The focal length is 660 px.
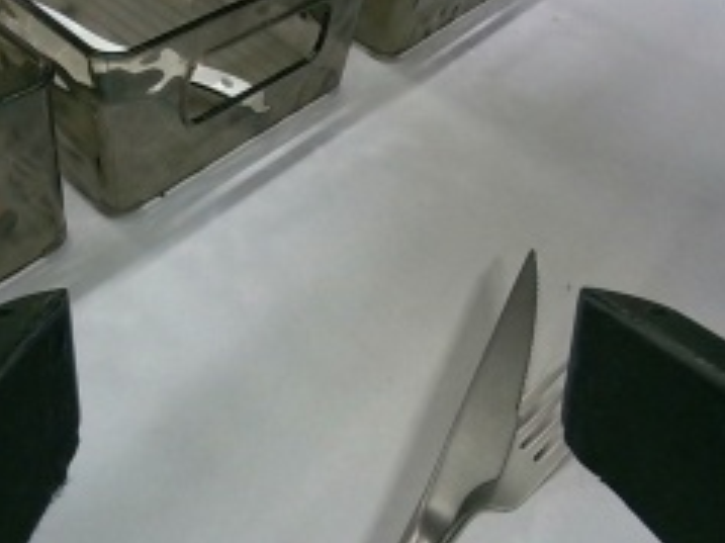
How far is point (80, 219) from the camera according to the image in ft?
0.82

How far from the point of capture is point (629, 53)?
0.43 meters

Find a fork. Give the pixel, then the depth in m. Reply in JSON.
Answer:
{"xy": [541, 441], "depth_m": 0.242}

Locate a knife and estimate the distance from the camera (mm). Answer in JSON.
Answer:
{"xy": [489, 404], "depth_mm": 229}

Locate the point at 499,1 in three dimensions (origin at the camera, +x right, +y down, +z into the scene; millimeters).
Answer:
(84, -171, 435)

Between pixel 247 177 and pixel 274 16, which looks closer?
pixel 274 16

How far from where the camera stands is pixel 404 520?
0.21m

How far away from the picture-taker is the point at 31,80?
0.18 m

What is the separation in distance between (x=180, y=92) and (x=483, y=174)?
0.15 metres

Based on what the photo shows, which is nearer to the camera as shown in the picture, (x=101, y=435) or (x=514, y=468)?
(x=101, y=435)

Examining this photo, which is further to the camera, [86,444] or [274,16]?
[274,16]

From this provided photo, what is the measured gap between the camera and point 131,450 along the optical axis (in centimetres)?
20.0

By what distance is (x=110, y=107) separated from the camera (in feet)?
0.69

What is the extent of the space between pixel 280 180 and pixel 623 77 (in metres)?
0.24

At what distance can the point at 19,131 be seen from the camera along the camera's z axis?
0.606 feet

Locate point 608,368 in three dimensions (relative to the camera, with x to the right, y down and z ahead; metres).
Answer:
(0.031, 0.013, 0.090)

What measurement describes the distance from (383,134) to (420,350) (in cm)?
12.1

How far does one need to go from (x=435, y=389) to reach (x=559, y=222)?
11.7 centimetres

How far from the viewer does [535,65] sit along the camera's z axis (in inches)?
15.68
